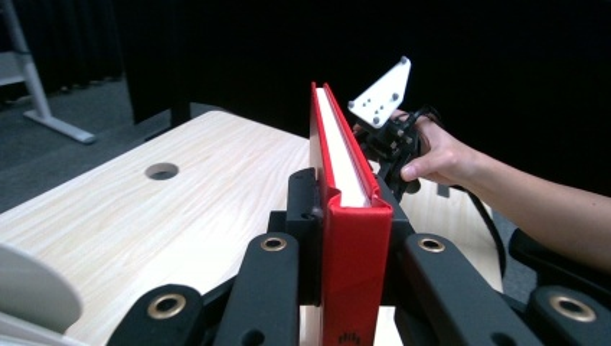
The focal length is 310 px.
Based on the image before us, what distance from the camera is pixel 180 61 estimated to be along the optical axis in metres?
1.647

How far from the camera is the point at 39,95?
1.710 meters

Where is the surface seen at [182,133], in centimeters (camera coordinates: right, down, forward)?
(-24.0, -7.7, 61.5)

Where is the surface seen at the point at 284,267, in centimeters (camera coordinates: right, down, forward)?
(-0.4, 2.0, 6.5)

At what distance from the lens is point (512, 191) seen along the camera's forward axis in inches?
14.95

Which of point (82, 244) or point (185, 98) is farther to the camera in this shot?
point (185, 98)

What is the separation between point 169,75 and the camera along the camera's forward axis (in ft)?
5.431

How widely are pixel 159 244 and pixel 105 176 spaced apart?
0.570ft

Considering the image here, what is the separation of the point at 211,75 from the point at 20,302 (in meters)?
1.686

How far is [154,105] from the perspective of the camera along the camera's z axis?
164.6 centimetres

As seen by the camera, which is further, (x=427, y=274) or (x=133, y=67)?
(x=133, y=67)

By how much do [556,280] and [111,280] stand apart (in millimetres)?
576

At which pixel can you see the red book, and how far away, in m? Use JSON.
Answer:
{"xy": [353, 238], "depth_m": 0.066}

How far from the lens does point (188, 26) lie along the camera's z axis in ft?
5.291

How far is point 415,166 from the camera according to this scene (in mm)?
345

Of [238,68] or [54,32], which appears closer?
[238,68]

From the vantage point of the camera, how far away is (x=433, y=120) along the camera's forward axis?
0.374m

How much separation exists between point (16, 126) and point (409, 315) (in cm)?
235.2
